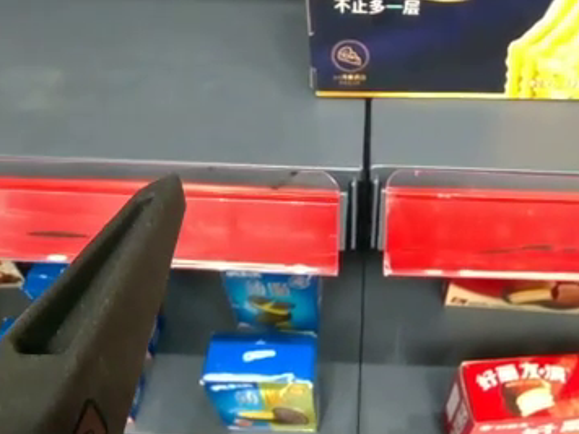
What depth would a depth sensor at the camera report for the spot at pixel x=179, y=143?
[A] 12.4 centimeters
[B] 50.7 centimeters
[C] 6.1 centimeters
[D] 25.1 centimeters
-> [D]
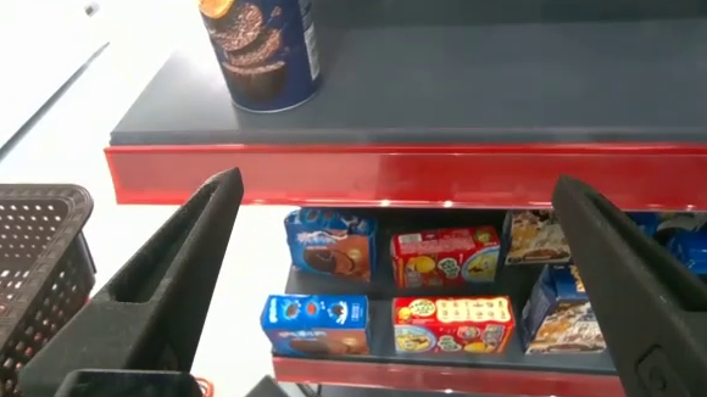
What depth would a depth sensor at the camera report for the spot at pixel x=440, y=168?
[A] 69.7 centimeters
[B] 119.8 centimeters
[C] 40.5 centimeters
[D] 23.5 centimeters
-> [D]
